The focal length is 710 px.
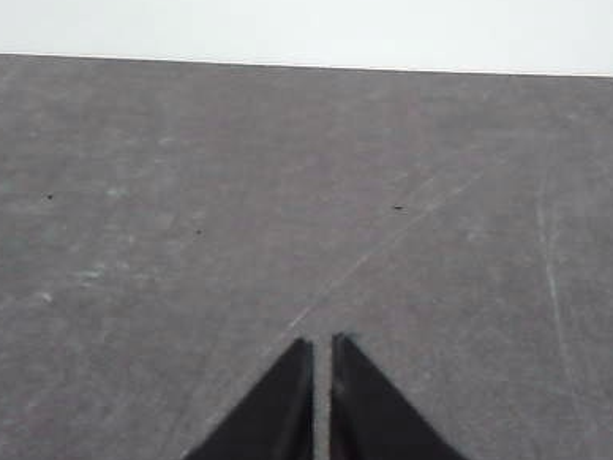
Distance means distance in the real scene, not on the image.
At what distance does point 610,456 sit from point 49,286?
281mm

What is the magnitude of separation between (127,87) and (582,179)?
1.306ft

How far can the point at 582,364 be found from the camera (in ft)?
1.133

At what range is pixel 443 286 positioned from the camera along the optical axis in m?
0.397

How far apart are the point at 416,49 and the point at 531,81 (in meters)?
0.122

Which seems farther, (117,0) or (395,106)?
(117,0)

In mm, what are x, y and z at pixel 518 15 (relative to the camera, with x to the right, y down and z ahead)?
(210, -213, 693)

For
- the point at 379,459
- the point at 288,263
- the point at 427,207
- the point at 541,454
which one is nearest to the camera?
the point at 379,459

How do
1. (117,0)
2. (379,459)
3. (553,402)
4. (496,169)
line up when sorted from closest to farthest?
(379,459) → (553,402) → (496,169) → (117,0)

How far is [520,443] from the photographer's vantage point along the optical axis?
0.301m

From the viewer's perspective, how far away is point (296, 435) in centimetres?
9.3

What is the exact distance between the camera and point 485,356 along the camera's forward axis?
34.7 cm

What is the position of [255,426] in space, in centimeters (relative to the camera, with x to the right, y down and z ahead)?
(-0.7, 2.5, 9.3)

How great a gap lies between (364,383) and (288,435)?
19mm

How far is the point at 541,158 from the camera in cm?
55.1

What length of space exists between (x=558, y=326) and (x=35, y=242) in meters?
0.294

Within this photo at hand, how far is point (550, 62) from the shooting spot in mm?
718

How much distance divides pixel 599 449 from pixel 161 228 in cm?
26.7

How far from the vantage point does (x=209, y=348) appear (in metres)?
0.345

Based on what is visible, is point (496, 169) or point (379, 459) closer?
point (379, 459)

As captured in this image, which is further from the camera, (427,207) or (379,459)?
(427,207)

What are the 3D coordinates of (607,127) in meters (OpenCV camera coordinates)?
(0.261, -0.089, 0.614)

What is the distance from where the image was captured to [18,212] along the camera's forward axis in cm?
44.8
